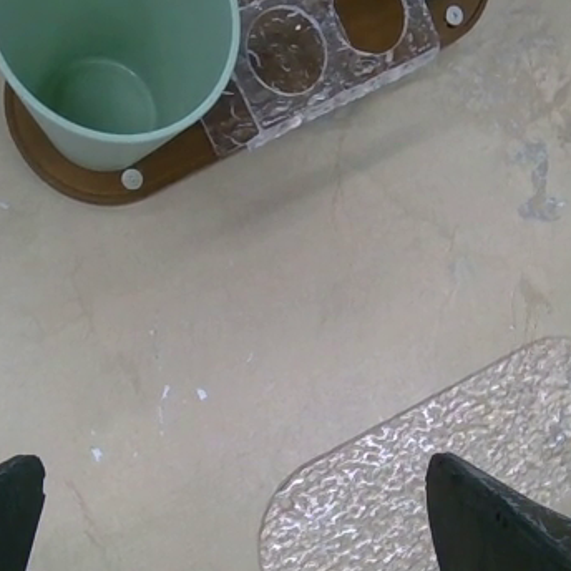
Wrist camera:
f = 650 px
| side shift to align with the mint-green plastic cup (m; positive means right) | -0.067 |
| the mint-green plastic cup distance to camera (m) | 0.323 |
